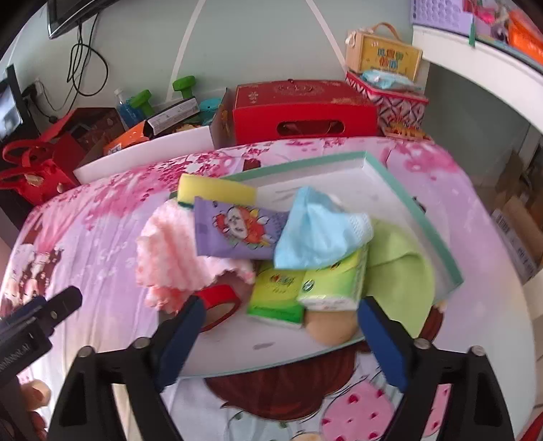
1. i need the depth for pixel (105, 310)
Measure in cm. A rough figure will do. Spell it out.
twenty centimetres
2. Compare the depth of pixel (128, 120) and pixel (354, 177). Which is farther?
pixel (128, 120)
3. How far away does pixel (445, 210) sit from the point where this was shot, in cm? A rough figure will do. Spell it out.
twenty-five centimetres
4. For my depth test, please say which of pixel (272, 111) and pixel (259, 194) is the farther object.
pixel (272, 111)
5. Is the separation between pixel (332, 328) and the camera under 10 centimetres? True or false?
false
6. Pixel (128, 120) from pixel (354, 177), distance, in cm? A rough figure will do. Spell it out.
seventy centimetres
